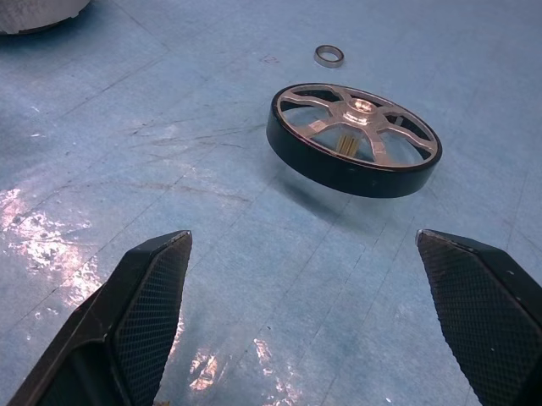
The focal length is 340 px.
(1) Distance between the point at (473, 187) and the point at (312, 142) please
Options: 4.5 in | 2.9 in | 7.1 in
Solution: 4.5 in
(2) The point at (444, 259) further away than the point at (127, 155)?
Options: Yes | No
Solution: No
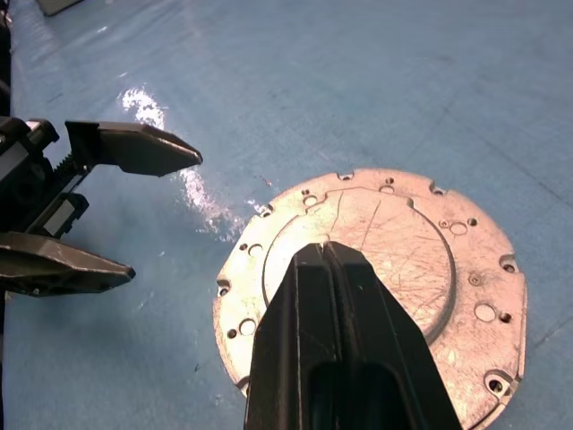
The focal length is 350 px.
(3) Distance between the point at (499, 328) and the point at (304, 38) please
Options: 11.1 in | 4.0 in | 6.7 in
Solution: 11.1 in
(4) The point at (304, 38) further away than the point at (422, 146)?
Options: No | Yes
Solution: Yes
